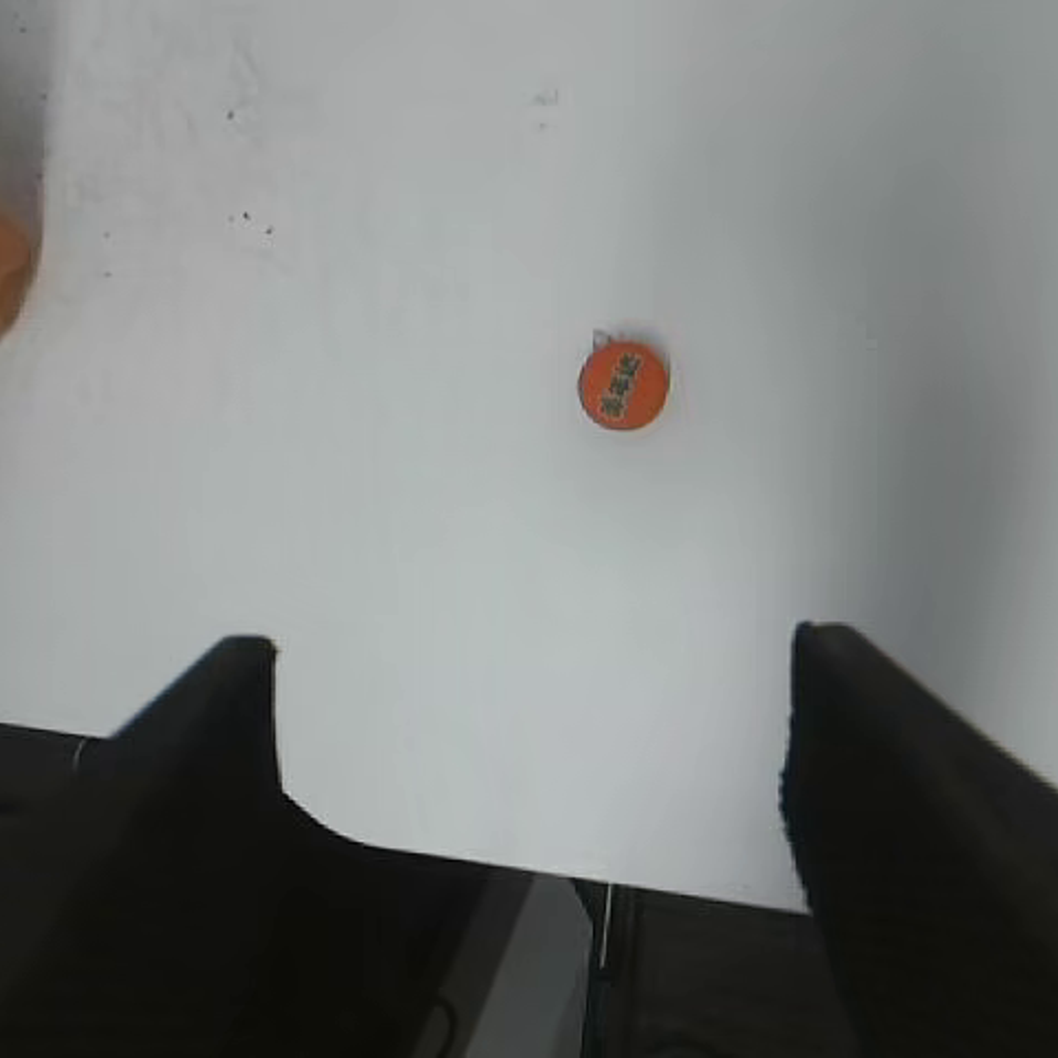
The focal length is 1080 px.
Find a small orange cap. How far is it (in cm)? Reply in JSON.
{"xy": [624, 375], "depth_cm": 35.1}
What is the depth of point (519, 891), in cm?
91.6
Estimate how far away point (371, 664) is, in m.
0.382
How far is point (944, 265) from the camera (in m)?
0.348
